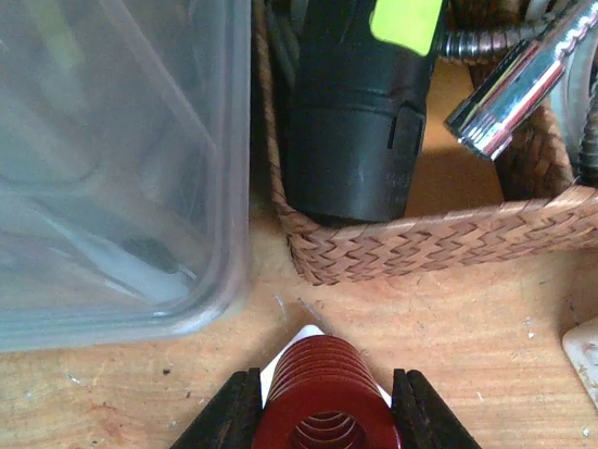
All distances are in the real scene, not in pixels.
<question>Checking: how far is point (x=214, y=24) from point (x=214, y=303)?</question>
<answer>8.7 cm</answer>
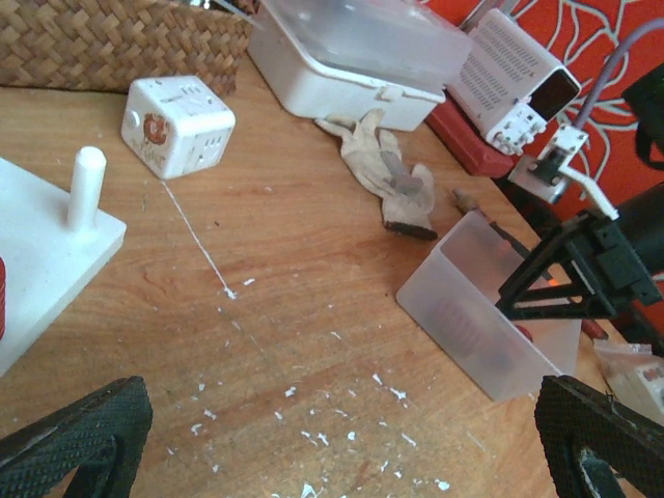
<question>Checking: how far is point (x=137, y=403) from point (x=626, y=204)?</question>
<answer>32.9 cm</answer>
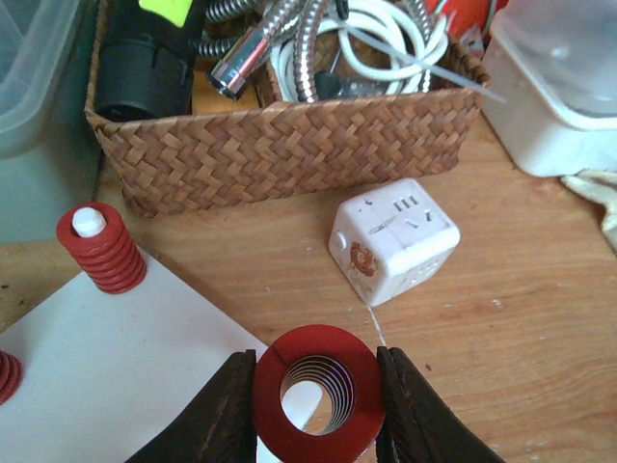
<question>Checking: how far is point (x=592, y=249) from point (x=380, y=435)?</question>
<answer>31.0 cm</answer>
